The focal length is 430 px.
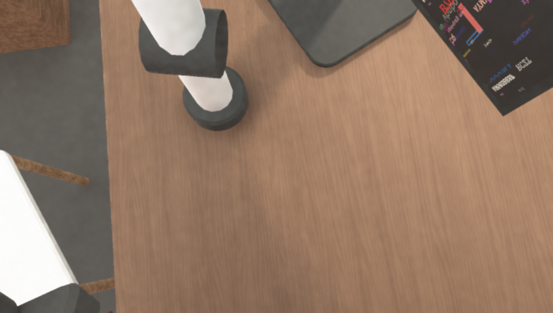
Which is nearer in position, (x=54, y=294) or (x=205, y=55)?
(x=54, y=294)

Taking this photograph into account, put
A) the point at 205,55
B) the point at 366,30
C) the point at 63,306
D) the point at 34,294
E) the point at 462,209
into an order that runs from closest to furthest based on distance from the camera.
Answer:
the point at 63,306 → the point at 205,55 → the point at 462,209 → the point at 366,30 → the point at 34,294

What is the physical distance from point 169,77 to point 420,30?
1.113ft

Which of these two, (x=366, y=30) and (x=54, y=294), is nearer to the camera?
(x=54, y=294)

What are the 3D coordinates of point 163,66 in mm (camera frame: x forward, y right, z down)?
(379, -100, -79)

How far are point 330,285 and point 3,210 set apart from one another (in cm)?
87.2

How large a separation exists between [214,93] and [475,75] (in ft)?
0.864

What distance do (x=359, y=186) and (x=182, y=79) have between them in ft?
0.823

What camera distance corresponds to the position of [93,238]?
4.785ft

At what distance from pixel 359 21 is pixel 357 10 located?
0.64 inches

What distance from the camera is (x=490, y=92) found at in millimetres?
401

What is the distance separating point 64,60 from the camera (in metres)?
1.588

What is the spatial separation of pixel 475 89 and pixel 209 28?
1.206 ft

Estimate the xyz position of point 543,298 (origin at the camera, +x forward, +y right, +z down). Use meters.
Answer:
(0.504, 0.312, 0.167)

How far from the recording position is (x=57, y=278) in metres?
0.985

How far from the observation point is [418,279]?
513 millimetres

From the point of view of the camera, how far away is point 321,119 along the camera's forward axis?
55.4 cm

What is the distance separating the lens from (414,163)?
0.539m

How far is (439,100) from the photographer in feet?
1.817

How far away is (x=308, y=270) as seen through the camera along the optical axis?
1.704ft

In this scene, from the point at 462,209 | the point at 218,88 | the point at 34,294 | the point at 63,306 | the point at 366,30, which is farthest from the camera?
the point at 34,294

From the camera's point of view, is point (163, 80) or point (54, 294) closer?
point (54, 294)

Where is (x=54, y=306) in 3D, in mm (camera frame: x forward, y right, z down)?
(235, -121, 82)
